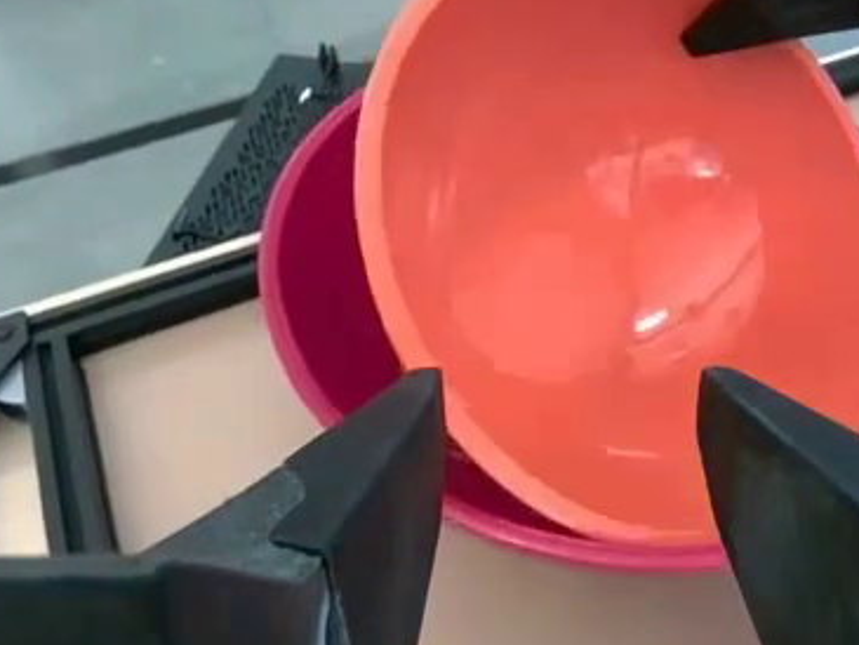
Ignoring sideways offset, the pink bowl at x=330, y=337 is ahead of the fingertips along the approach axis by 15.3 centimeters.
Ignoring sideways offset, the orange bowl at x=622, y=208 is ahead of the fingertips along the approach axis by 21.5 centimeters.
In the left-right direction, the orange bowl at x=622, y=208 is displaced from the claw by 4.0 centimeters right.
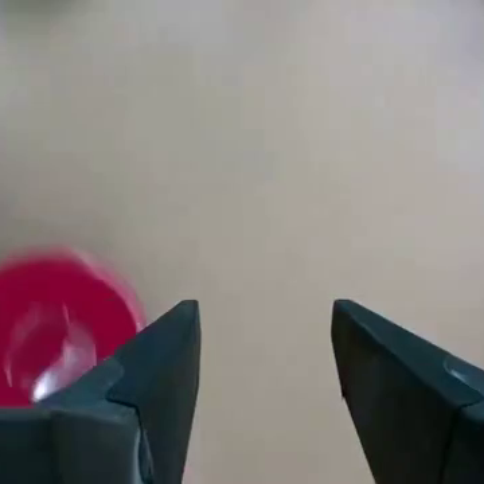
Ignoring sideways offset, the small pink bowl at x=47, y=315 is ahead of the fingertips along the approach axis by 15.6 centimeters.
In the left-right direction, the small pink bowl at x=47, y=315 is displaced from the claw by 12.8 centimeters left.
